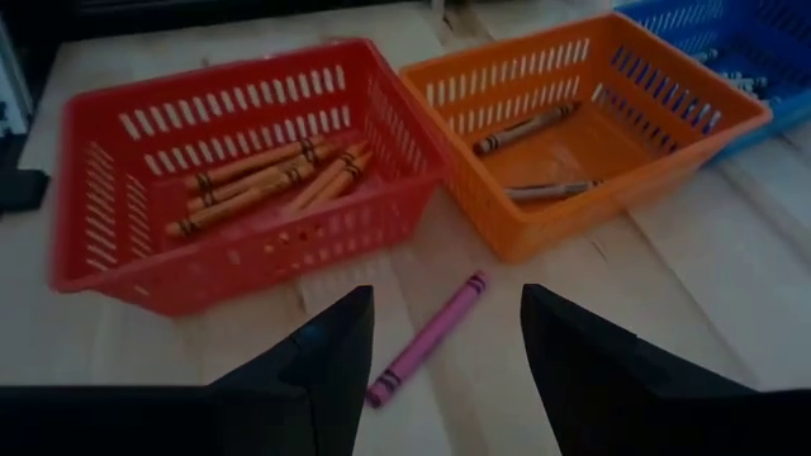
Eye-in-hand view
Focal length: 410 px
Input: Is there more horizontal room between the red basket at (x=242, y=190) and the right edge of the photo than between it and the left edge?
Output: yes
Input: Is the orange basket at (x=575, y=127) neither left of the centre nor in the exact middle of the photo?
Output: yes
